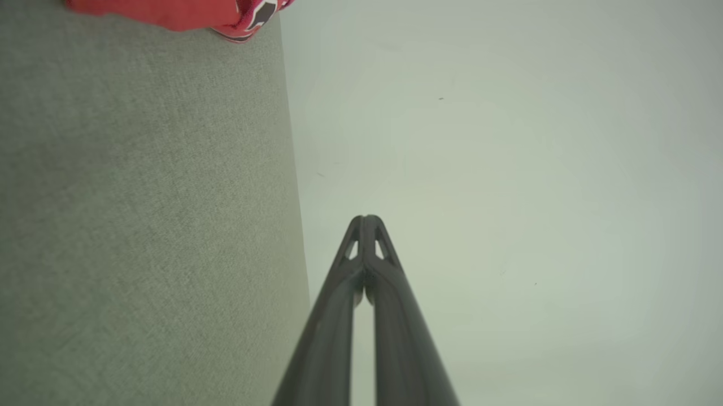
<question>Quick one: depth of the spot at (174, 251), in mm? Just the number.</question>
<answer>147</answer>
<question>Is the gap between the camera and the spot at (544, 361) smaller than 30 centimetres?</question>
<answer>no</answer>
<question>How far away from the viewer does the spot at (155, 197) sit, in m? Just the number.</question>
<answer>0.132</answer>
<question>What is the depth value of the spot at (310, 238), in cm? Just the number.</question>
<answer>70.4</answer>
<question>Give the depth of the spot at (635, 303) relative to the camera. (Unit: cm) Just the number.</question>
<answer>67.5</answer>
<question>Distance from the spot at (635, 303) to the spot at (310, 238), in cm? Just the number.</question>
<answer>85.4</answer>
